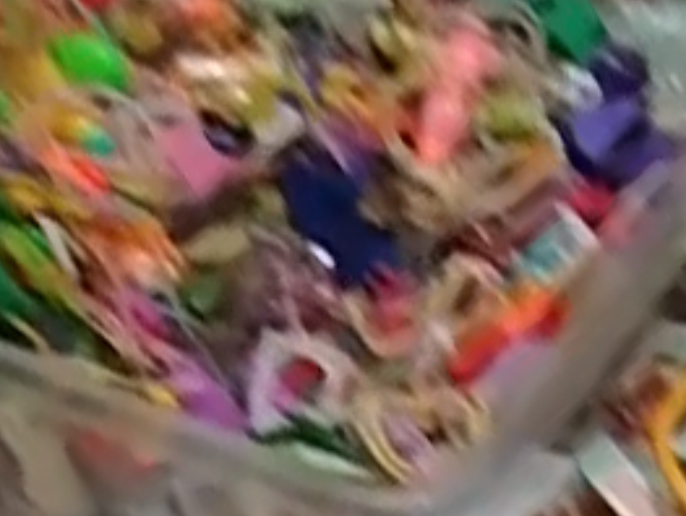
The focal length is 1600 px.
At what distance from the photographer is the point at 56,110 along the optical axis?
0.623 meters

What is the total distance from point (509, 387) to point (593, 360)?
0.031m

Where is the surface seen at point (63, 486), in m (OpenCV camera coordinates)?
(-0.106, 0.087, 0.605)

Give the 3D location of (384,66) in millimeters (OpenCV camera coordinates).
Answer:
(18, -81, 685)

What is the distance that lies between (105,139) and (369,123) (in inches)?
4.09

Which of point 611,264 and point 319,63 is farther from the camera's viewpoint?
point 319,63

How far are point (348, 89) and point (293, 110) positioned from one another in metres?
0.048

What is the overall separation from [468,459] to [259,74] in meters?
0.197

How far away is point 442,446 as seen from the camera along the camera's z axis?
0.552 meters

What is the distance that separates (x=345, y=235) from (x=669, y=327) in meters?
0.176

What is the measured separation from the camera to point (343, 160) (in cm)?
63.5

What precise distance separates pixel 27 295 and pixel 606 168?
0.773ft

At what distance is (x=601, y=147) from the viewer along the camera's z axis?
645 mm

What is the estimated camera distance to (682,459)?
1.872 ft

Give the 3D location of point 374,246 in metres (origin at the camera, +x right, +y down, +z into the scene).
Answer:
(0.012, -0.005, 0.638)

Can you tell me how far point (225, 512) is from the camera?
567 mm

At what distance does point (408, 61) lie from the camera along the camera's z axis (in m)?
0.684

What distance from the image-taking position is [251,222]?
61.0 centimetres

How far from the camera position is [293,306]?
610mm
